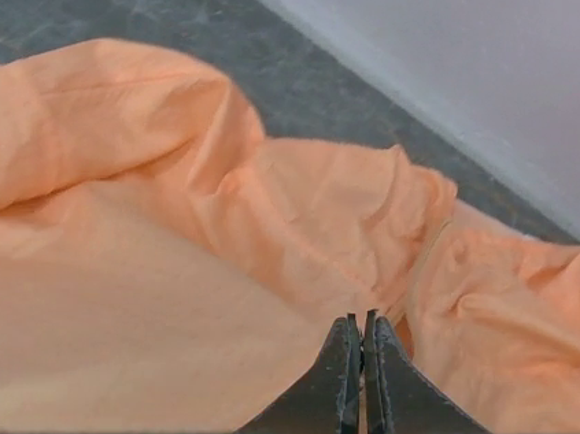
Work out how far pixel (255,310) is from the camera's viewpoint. Roughly 27.5 cm.
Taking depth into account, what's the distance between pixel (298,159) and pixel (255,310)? Estimated: 8.4 cm.
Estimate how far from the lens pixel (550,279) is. Approximately 29.5 cm.
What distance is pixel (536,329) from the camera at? I'd estimate 27.6 cm.
